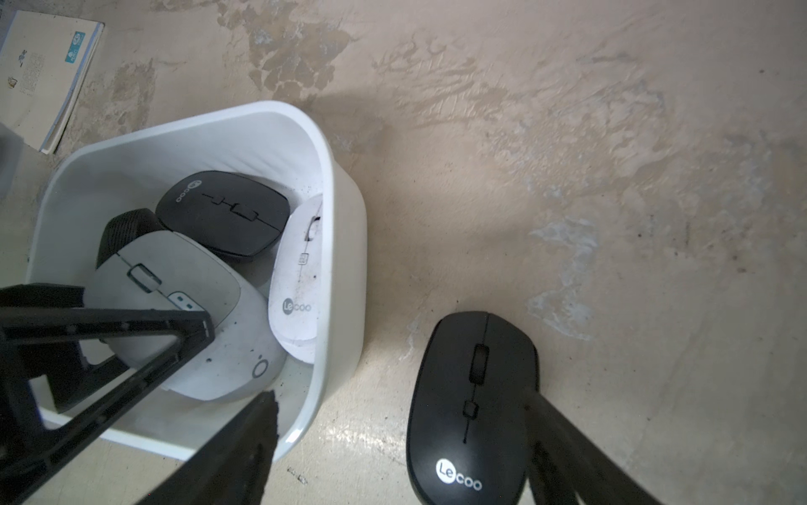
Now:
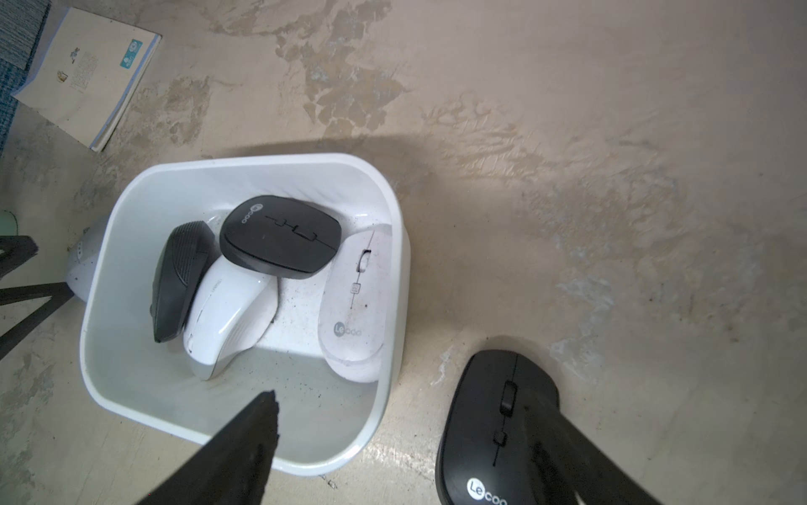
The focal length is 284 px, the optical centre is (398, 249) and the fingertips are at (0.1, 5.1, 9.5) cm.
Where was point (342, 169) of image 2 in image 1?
[275, 122]
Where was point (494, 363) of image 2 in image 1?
[463, 326]
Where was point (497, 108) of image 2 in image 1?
[453, 42]
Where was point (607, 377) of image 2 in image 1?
[595, 330]
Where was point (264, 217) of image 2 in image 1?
[200, 195]
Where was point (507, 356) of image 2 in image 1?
[477, 317]
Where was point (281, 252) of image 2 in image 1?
[219, 234]
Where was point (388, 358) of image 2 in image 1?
[327, 328]
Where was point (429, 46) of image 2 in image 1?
out of view
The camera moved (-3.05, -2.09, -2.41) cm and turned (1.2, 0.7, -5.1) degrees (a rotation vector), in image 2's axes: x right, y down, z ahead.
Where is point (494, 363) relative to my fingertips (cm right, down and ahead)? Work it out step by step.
Same point in image 1: (463, 326)
Lens distortion: small
Without the rotation = (463, 326) rotated by (-1.2, -0.7, 5.1) degrees = (452, 338)
Shift in x = 452 - 494 = -42 px
Pixels from centre = 452 - 398 = 54 px
Depth = (focal length × move right - pixels from centre × move ahead) / shift = (284 × (-3.05) - 54 × (-2.41)) / (-42) = (-866.2 - (-130.14)) / (-42) = -736.06 / (-42) = 17.5 cm
Right of the camera ≈ 5.9 cm
Down from the camera ≈ 6.5 cm
Offset = (right, down, depth) - fingertips = (5.9, 6.5, 17.5) - (0.1, 5.1, 9.5) = (5.8, 1.4, 8.0) cm
Between the fingers? no
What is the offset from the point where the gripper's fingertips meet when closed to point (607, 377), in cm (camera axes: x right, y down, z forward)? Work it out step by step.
Same point in image 1: (595, 330)
Lens distortion: small
Without the rotation = (595, 330) rotated by (-1.2, -0.7, 5.1) degrees = (583, 353)
Shift in x = 583 - 607 = -24 px
Pixels from centre = 583 - 398 = 185 px
Depth = (focal length × move right - pixels from centre × move ahead) / shift = (284 × (-3.05) - 185 × (-2.41)) / (-24) = (-866.2 - (-445.85)) / (-24) = -420.35 / (-24) = 17.5 cm
Right of the camera ≈ 12.9 cm
Down from the camera ≈ 7.3 cm
Offset = (right, down, depth) - fingertips = (12.9, 7.3, 17.5) - (0.1, 5.1, 9.5) = (12.8, 2.2, 8.0) cm
Between the fingers? no
